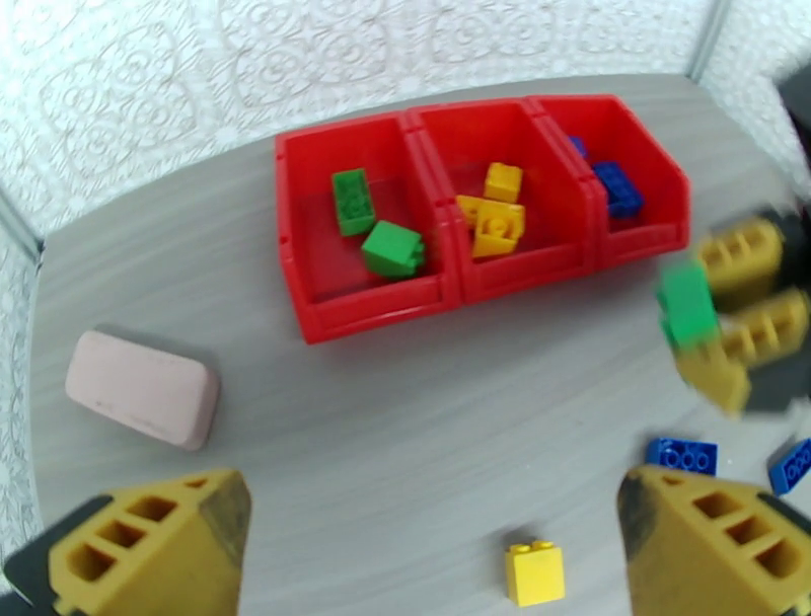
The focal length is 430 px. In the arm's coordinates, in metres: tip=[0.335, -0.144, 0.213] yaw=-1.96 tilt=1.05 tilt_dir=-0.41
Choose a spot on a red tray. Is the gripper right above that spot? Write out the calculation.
Red tray: pixel (339, 300)
Spot straight below the gripper: (415, 524)
Offset right in the picture ≈ -0.055 m
Offset up in the picture ≈ 0.150 m
Picture right, in the arm's axes = (cos(yaw), sin(yaw)) = (cos(-1.96), sin(-1.96)) = (-0.379, -0.925)
Picture up, in the arm's axes = (-sin(yaw), cos(yaw)) = (0.925, -0.379)
Move = offset right × picture right + offset up × picture up = -0.055 × (-0.379, -0.925) + 0.150 × (0.925, -0.379) = (0.160, -0.006) m
Target = tip + move = (0.335, -0.144) + (0.160, -0.006) = (0.495, -0.150) m
Length of the move = √(0.160² + (-0.006)²) = 0.160 m
Lined up (within 0.02 m)? 0.160 ≥ 0.02, so no
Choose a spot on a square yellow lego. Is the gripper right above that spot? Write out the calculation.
Square yellow lego: pixel (502, 184)
Spot straight below the gripper: (415, 524)
Offset right in the picture ≈ 0.080 m
Offset up in the picture ≈ 0.291 m
Picture right, in the arm's axes = (cos(yaw), sin(yaw)) = (cos(-1.96), sin(-1.96)) = (-0.379, -0.925)
Picture up, in the arm's axes = (-sin(yaw), cos(yaw)) = (0.925, -0.379)
Move = offset right × picture right + offset up × picture up = 0.080 × (-0.379, -0.925) + 0.291 × (0.925, -0.379) = (0.239, -0.184) m
Target = tip + move = (0.335, -0.144) + (0.239, -0.184) = (0.574, -0.328) m
Length of the move = √(0.239² + (-0.184)²) = 0.302 m
Lined up (within 0.02 m)? 0.302 ≥ 0.02, so no
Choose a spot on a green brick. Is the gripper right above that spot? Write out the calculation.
Green brick: pixel (350, 186)
Spot straight below the gripper: (415, 524)
Offset right in the picture ≈ -0.063 m
Offset up in the picture ≈ 0.282 m
Picture right, in the arm's axes = (cos(yaw), sin(yaw)) = (cos(-1.96), sin(-1.96)) = (-0.379, -0.925)
Picture up, in the arm's axes = (-sin(yaw), cos(yaw)) = (0.925, -0.379)
Move = offset right × picture right + offset up × picture up = -0.063 × (-0.379, -0.925) + 0.282 × (0.925, -0.379) = (0.285, -0.049) m
Target = tip + move = (0.335, -0.144) + (0.285, -0.049) = (0.620, -0.193) m
Length of the move = √(0.285² + (-0.049)²) = 0.289 m
Lined up (within 0.02 m)? 0.289 ≥ 0.02, so no
